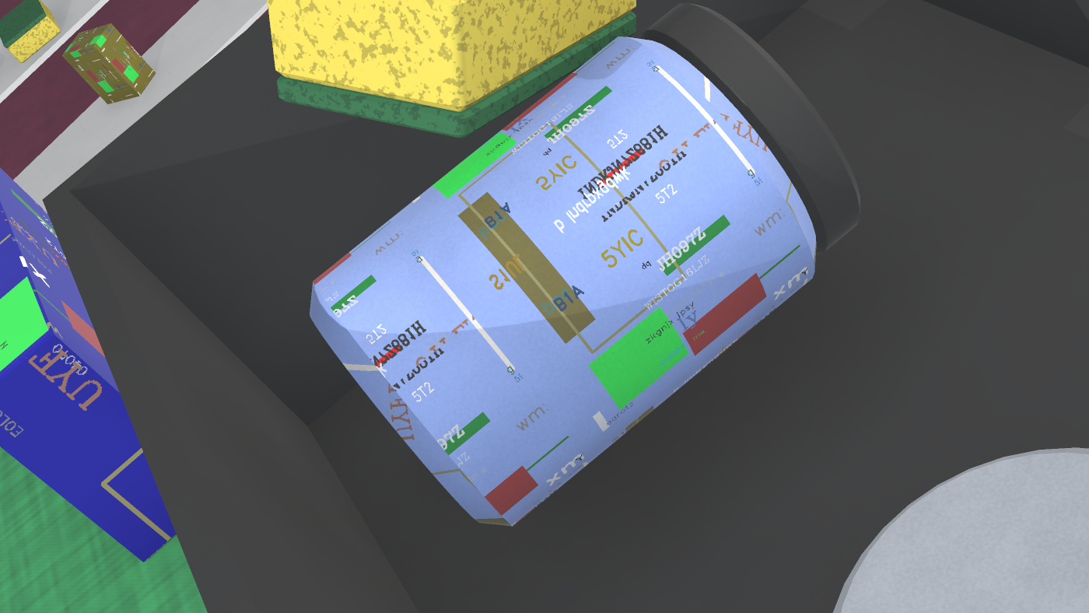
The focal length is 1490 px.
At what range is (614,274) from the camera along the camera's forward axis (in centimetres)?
34.6

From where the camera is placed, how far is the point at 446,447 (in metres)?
0.34

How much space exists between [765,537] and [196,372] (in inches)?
6.07

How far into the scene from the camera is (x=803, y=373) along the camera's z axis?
399 millimetres

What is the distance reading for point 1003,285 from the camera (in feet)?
1.26

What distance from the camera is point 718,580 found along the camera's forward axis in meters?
0.37

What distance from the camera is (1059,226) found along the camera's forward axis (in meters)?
0.39

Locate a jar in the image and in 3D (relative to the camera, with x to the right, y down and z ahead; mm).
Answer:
(589, 260), at (10, -11, 345)

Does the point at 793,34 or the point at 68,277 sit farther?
the point at 68,277

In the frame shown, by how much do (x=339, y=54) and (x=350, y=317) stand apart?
0.203ft

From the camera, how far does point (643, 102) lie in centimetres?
35.3

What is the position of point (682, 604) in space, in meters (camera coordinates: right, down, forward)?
(0.034, 0.074, 0.369)

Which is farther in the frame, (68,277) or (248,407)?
(68,277)

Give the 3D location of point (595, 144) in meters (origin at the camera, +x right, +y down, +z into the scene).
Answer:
(0.012, -0.038, 0.352)

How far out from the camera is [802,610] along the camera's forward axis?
349mm

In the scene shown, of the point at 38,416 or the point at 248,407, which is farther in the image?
the point at 38,416

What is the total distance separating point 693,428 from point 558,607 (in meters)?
0.06

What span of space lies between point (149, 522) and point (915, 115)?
28.1cm
